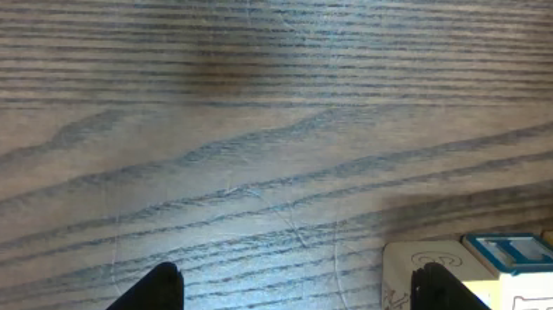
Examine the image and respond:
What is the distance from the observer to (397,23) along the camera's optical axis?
152 millimetres

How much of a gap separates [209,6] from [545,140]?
131 millimetres

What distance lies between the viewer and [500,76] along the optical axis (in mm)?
159

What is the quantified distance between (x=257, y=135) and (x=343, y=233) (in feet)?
0.161

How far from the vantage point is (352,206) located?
0.168m

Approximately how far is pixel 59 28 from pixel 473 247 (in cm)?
16.1

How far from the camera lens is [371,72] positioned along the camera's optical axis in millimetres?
156

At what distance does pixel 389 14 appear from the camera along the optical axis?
0.151 meters

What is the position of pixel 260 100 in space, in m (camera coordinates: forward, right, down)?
(0.155, -0.005, -0.019)

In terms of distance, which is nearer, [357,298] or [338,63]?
[338,63]

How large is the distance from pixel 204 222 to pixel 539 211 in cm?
12.8

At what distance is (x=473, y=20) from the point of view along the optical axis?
0.503ft

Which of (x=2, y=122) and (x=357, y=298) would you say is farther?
(x=357, y=298)

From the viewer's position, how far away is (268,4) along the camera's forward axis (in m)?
0.148

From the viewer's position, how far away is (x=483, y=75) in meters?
0.159

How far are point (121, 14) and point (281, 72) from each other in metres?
0.055

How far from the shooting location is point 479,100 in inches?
6.33

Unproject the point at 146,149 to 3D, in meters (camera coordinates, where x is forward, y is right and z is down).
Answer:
(0.157, -0.044, -0.002)

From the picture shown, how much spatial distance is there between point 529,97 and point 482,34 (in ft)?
0.100

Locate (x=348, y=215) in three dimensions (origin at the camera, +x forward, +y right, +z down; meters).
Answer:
(0.169, 0.027, 0.022)
